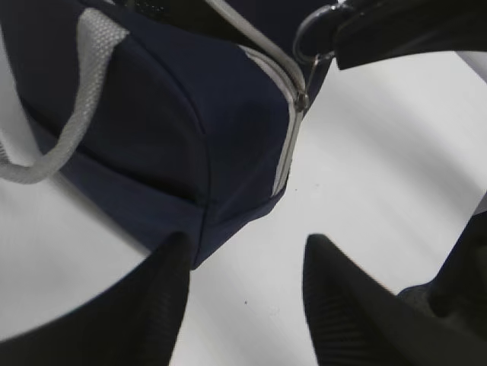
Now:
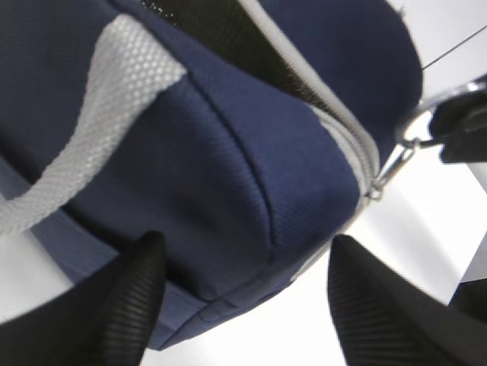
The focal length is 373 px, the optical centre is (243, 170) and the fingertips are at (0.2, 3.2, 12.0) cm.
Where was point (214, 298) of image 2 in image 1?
[206, 202]
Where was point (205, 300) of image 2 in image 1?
[202, 206]
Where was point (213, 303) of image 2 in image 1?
[207, 206]
